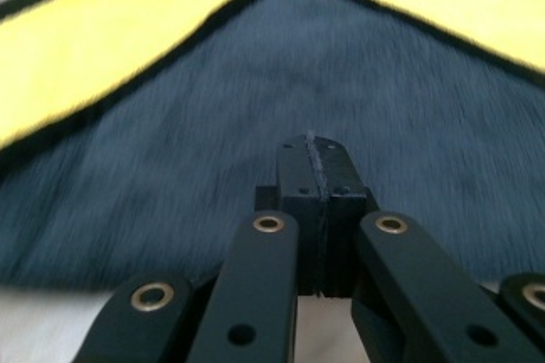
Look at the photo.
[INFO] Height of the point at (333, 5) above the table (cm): 0.0
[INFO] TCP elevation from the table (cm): 1.6
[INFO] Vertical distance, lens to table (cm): 11.5
